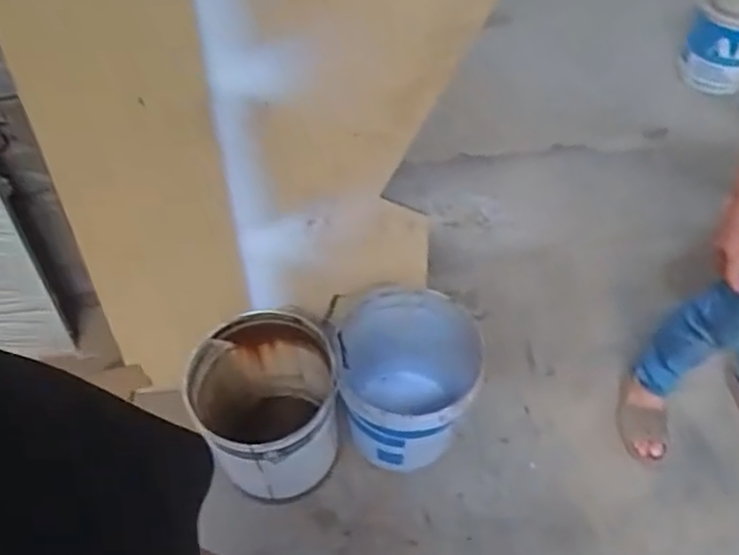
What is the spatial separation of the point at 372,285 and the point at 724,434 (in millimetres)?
883

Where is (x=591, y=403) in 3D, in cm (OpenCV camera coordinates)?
(51.7, 29.3, 158.6)

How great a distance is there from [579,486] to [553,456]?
0.269ft

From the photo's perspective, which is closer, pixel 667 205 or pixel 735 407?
pixel 735 407

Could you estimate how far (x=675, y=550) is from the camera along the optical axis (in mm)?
1442

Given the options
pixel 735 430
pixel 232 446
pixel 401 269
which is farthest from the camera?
pixel 735 430

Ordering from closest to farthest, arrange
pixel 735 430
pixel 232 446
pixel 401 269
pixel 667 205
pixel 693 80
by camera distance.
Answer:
1. pixel 232 446
2. pixel 401 269
3. pixel 735 430
4. pixel 667 205
5. pixel 693 80

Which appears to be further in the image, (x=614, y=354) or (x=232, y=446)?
(x=614, y=354)

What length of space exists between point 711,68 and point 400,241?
1552mm

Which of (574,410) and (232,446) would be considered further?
(574,410)

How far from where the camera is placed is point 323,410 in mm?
1249

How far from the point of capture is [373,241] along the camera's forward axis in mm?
1374

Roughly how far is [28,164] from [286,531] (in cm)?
92.8

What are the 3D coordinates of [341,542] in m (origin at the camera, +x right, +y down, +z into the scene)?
(-0.059, 0.561, 1.438)

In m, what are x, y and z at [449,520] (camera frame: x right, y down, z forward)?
(0.172, 0.519, 1.450)

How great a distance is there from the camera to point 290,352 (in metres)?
1.436

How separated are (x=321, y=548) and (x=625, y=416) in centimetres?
74.9

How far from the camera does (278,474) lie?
4.429ft

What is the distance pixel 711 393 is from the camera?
1.571m

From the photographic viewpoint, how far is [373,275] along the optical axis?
143.2cm

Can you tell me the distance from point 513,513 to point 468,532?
4.42 inches

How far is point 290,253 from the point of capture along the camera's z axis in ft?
4.706

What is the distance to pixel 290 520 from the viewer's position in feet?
4.729
